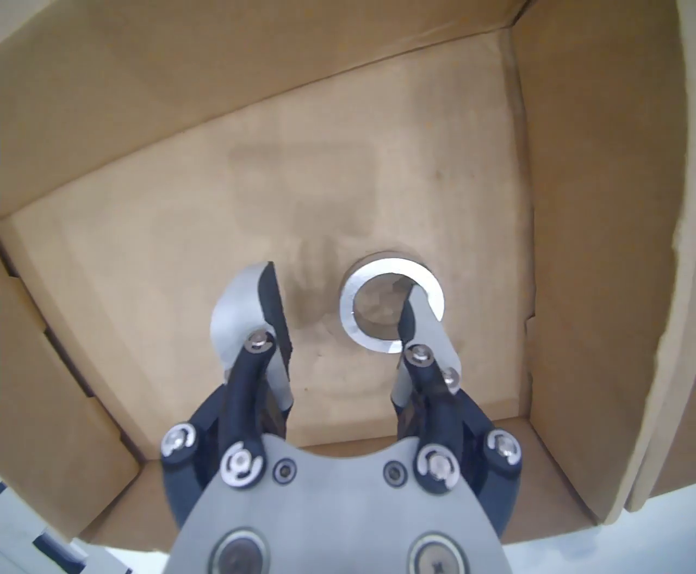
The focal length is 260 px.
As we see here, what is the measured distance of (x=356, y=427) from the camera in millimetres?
172

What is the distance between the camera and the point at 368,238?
0.416ft

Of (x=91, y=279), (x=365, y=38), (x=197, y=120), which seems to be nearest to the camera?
(x=365, y=38)

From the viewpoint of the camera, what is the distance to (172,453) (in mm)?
66

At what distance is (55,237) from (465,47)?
0.23 m

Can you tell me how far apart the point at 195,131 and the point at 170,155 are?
0.02m

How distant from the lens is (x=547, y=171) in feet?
0.32

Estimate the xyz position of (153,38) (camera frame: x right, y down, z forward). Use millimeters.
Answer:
(-54, -73, 68)

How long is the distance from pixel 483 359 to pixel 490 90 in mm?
131

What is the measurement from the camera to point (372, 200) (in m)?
0.12

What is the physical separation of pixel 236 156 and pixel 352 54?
0.06 m

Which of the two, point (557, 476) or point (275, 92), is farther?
point (557, 476)

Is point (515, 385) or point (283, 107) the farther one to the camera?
point (515, 385)

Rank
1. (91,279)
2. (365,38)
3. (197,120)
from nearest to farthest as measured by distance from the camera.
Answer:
1. (365,38)
2. (197,120)
3. (91,279)

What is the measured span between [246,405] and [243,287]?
4.2 centimetres

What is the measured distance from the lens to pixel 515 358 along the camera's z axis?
0.473 feet

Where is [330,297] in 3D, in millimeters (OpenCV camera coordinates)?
(-5, 3, 139)

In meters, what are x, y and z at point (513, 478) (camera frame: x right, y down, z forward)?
(0.046, 0.049, 0.064)

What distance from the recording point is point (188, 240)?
0.441 ft

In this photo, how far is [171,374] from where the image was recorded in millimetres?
168

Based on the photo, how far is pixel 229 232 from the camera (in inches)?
5.18

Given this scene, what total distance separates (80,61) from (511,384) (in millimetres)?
234
